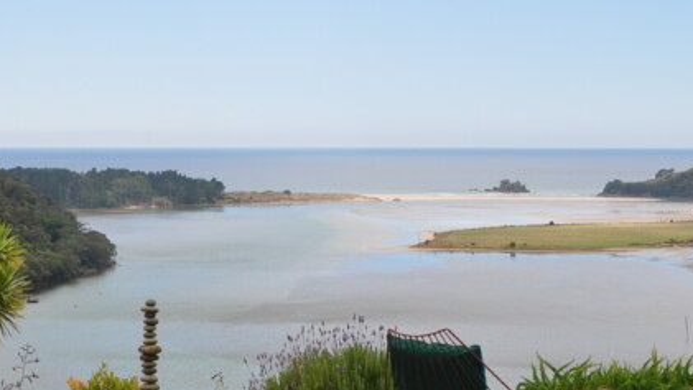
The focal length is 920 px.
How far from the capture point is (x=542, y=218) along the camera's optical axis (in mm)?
75380

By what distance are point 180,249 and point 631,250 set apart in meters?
25.9

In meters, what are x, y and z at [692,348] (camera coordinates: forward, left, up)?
(24.91, -9.60, -4.25)

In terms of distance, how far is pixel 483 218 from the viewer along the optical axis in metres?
75.2

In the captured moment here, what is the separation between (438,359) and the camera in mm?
5439

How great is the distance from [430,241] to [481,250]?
4.46 meters

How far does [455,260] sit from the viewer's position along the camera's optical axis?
4825cm

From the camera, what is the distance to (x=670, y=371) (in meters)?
10.6

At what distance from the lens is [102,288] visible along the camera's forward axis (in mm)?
38193

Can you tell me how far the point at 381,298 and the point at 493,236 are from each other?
24.3m

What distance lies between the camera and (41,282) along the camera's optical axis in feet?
128

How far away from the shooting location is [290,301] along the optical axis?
35224mm

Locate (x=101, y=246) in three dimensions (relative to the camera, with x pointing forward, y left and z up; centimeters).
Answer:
(4503, 1181, -250)

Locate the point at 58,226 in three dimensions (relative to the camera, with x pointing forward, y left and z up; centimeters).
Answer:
(4532, 1393, -155)

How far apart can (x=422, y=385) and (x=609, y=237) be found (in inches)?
2137

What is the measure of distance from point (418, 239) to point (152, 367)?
49845 millimetres

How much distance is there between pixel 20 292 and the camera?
13.7 meters

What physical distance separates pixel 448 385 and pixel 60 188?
257 ft
